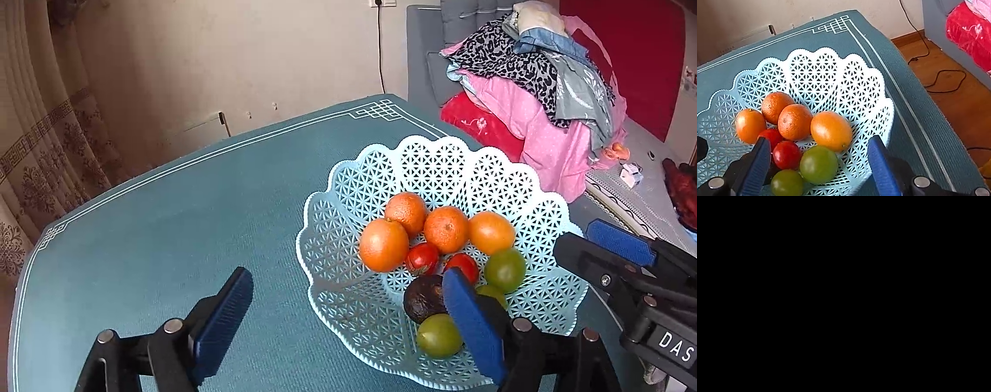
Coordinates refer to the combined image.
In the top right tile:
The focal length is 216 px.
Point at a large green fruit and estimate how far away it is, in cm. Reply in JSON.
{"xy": [818, 165], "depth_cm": 16.8}
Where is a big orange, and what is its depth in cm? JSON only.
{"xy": [750, 126], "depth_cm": 22.2}
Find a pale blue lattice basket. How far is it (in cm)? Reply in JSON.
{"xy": [821, 71], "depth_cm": 26.1}
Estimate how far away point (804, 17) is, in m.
1.39
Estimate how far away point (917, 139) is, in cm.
19.3
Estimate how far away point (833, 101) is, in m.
0.25
